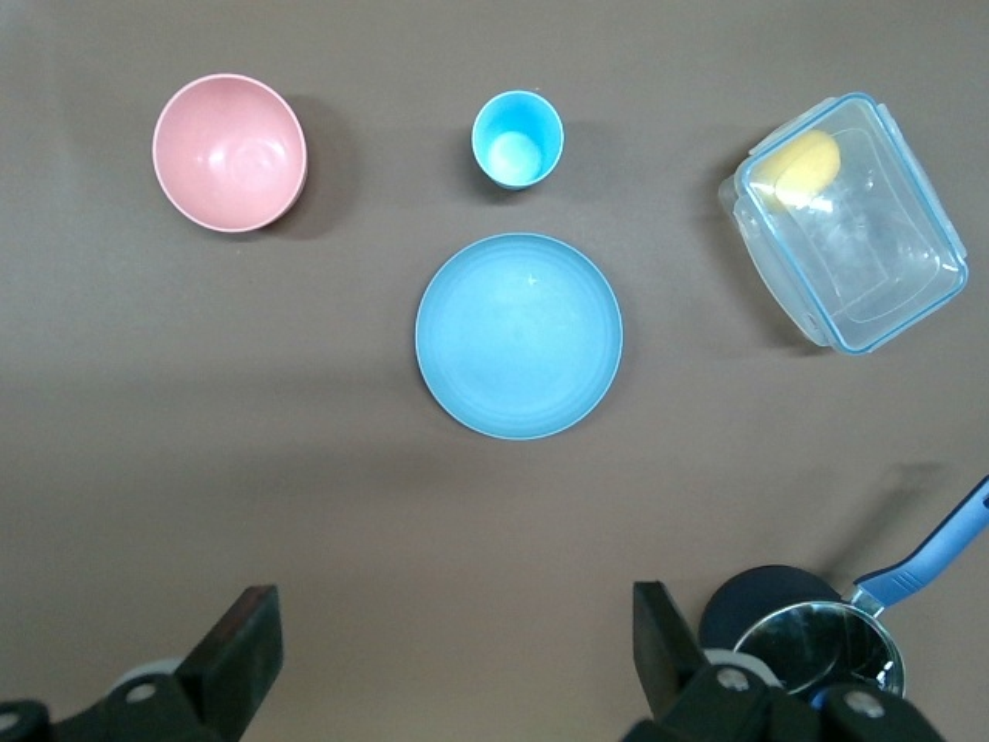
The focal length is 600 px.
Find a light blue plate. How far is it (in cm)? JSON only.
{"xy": [518, 336], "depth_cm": 60.0}
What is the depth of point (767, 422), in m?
0.612
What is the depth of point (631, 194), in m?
0.584
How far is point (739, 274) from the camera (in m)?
0.594
